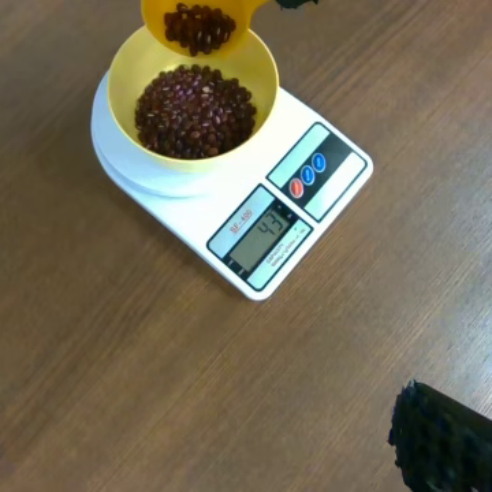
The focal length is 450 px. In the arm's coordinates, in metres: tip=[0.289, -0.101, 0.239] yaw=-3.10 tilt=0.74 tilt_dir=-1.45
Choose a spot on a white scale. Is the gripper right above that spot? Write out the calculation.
White scale: pixel (252, 211)
Spot straight below the gripper: (218, 384)
Error right in the picture: about 0.027 m
Error up in the picture: about 0.130 m
Picture right, in the arm's axes = (cos(yaw), sin(yaw)) = (cos(-3.10), sin(-3.10)) = (-0.999, -0.042)
Picture up, in the arm's axes = (-sin(yaw), cos(yaw)) = (0.042, -0.999)
Move = error right * picture right + error up * picture up = 0.027 * (-0.999, -0.042) + 0.130 * (0.042, -0.999) = (-0.022, -0.131) m
Goal = tip + move = (0.289, -0.101) + (-0.022, -0.131) = (0.267, -0.232) m
Length of the move = sqrt((-0.022)^2 + (-0.131)^2) = 0.133 m
Lined up (within 0.02 m)? 0.133 >= 0.02, so no
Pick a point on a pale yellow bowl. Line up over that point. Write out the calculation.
Pale yellow bowl: pixel (142, 59)
Spot straight below the gripper: (218, 384)
Error right in the picture: about -0.054 m
Error up in the picture: about 0.235 m
Picture right, in the arm's axes = (cos(yaw), sin(yaw)) = (cos(-3.10), sin(-3.10)) = (-0.999, -0.042)
Picture up, in the arm's axes = (-sin(yaw), cos(yaw)) = (0.042, -0.999)
Move = error right * picture right + error up * picture up = -0.054 * (-0.999, -0.042) + 0.235 * (0.042, -0.999) = (0.064, -0.232) m
Goal = tip + move = (0.289, -0.101) + (0.064, -0.232) = (0.353, -0.333) m
Length of the move = sqrt(0.064^2 + (-0.232)^2) = 0.241 m
Lined up already (within 0.02 m)? 0.241 >= 0.02, so no
